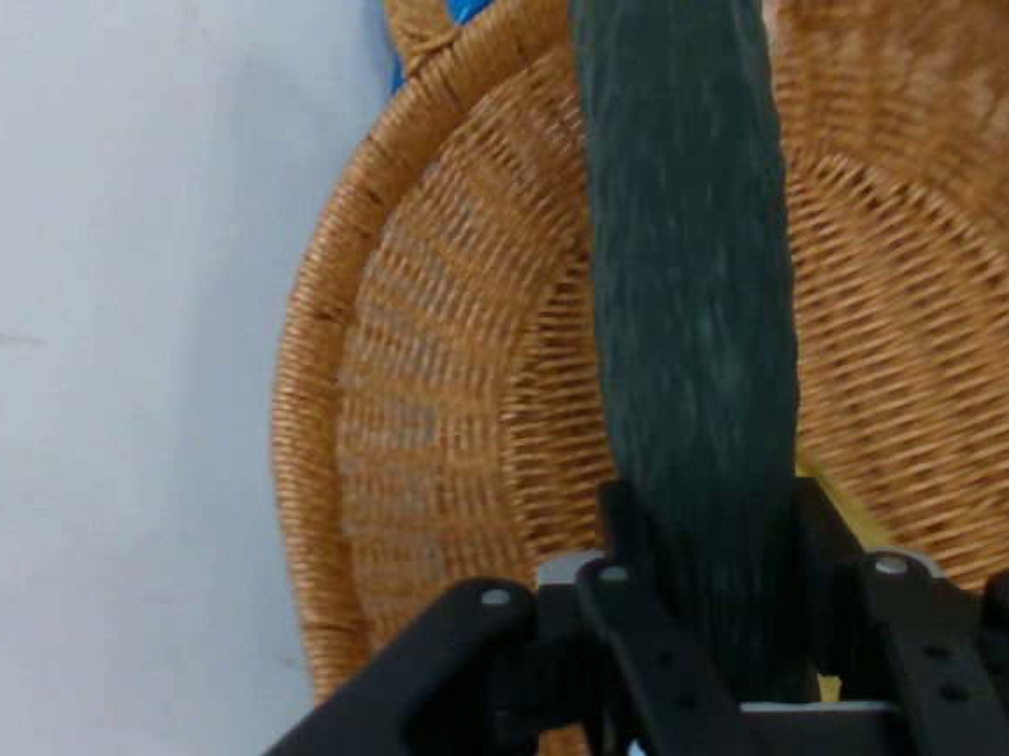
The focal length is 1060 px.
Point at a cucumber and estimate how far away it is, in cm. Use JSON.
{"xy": [686, 318], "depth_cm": 17.5}
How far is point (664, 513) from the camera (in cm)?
17.7
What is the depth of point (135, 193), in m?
0.373
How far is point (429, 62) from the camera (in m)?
0.291
